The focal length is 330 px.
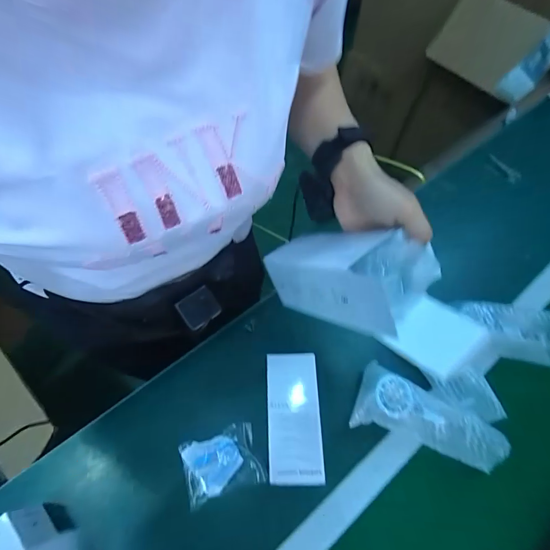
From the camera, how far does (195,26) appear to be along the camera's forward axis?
180mm

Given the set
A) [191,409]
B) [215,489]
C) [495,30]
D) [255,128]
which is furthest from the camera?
[495,30]

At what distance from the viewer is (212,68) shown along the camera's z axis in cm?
19.5

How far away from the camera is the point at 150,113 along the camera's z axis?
7.53 inches

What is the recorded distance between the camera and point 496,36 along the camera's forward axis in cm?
102.5

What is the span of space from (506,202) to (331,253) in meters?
0.661

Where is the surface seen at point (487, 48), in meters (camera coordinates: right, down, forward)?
(0.680, -0.726, 1.045)

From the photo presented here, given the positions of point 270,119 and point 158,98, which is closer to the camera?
point 158,98

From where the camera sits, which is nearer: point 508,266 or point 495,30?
point 508,266

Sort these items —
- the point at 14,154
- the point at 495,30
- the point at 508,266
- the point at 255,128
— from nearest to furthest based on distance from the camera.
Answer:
the point at 14,154
the point at 255,128
the point at 508,266
the point at 495,30

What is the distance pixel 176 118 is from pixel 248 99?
49 millimetres

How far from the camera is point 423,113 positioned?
1343mm

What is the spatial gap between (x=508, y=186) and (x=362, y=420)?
0.667m

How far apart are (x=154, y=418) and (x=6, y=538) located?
22.0 centimetres

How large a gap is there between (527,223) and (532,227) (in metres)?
0.013

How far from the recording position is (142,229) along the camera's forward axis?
220 mm

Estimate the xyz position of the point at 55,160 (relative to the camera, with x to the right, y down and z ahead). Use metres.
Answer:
(-0.113, -0.059, 0.167)

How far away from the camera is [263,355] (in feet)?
1.991

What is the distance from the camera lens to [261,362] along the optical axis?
604 millimetres

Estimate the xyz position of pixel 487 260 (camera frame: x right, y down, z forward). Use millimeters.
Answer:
(475, -33, 731)

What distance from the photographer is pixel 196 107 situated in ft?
0.671

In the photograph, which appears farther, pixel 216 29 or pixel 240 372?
pixel 240 372

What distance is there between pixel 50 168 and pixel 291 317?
494 mm
